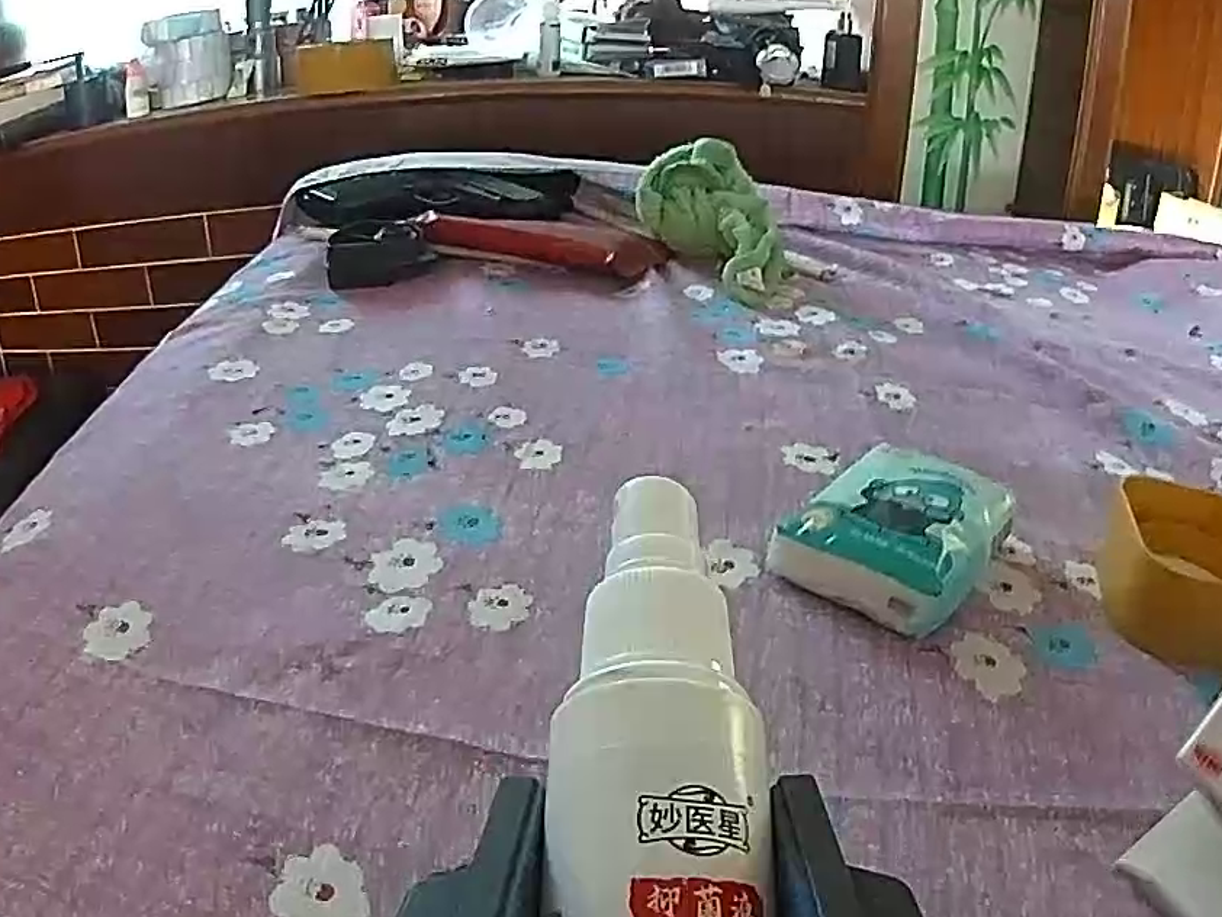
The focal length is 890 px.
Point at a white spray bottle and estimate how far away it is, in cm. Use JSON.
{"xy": [661, 913], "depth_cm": 9.5}
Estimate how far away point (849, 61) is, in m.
0.818
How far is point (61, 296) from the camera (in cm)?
87.5
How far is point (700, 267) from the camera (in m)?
0.524
